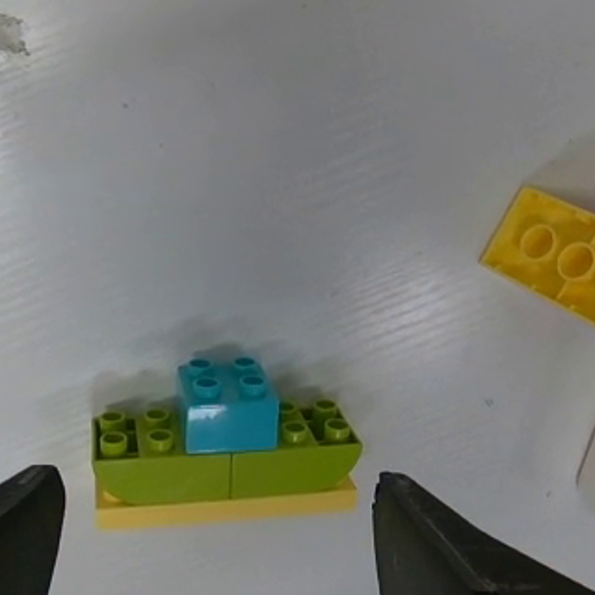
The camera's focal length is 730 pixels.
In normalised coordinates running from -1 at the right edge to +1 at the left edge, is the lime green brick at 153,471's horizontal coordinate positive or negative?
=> positive
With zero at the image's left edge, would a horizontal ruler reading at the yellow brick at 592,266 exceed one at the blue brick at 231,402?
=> yes
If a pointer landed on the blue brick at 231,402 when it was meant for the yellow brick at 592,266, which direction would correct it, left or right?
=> right
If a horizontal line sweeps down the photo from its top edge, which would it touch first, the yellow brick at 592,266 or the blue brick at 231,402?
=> the yellow brick
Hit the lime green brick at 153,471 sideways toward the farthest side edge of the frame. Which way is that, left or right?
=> right
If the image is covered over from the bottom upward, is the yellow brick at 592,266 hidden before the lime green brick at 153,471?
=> no
